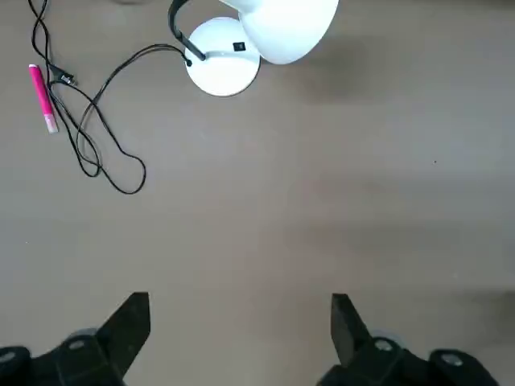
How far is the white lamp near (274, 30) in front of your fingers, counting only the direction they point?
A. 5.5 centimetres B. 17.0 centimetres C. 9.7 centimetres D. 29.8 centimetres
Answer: B
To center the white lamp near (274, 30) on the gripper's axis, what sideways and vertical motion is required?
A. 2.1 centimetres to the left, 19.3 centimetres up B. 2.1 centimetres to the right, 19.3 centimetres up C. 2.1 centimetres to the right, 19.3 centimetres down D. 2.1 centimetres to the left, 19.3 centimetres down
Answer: B
